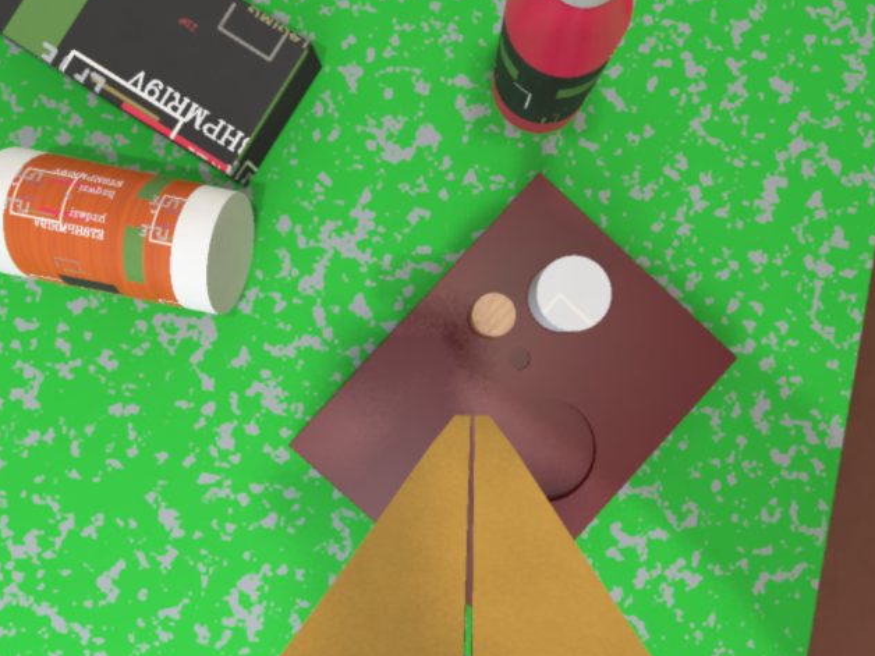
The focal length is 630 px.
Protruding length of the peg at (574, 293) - 3 centimeters
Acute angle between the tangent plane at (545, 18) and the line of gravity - 27 degrees
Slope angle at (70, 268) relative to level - 47 degrees
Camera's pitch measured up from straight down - 1 degree
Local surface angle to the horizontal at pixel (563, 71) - 90 degrees
